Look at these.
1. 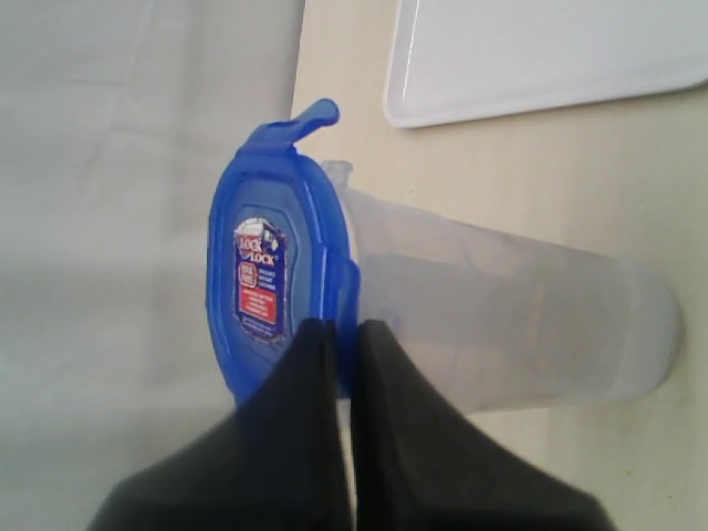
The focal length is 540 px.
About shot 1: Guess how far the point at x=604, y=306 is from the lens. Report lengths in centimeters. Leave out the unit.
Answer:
20.8
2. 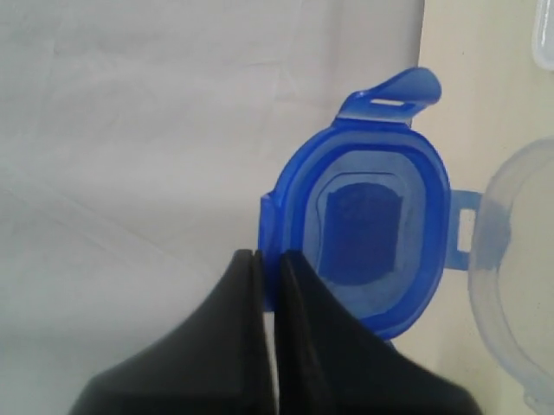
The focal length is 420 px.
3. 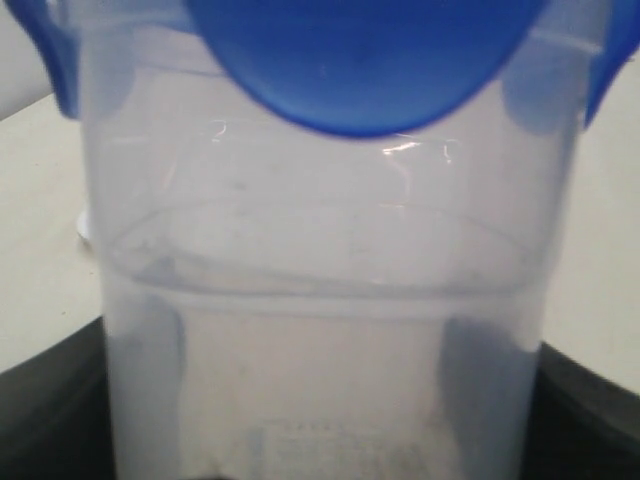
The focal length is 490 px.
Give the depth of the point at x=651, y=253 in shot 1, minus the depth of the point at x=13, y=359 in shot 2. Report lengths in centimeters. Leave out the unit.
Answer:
-24.9
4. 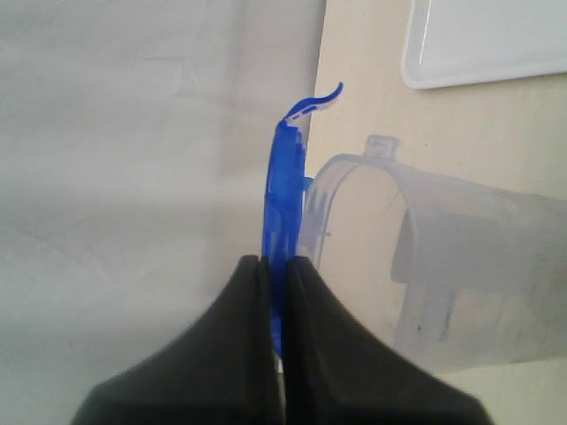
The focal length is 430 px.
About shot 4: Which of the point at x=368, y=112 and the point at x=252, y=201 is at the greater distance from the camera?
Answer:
point at x=252, y=201
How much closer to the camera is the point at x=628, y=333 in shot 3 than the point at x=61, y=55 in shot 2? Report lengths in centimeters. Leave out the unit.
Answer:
25.6
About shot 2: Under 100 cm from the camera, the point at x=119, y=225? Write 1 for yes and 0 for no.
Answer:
1
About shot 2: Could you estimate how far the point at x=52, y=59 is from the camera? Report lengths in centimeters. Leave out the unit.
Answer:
49.0
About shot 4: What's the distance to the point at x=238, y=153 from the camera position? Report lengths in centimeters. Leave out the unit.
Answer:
56.6
